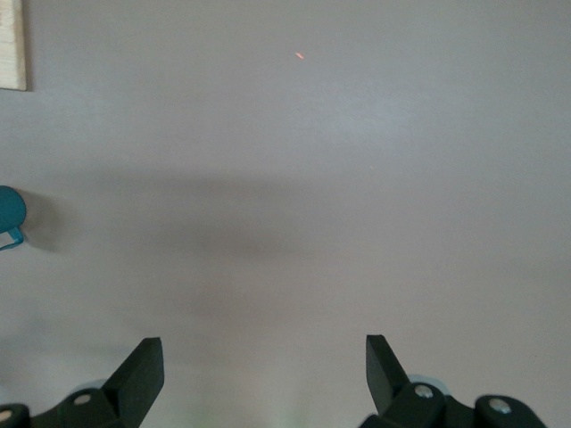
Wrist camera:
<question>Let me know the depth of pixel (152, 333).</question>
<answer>600 millimeters</answer>
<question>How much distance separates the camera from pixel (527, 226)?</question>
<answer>529 millimeters</answer>
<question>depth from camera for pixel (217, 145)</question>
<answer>527 millimeters</answer>
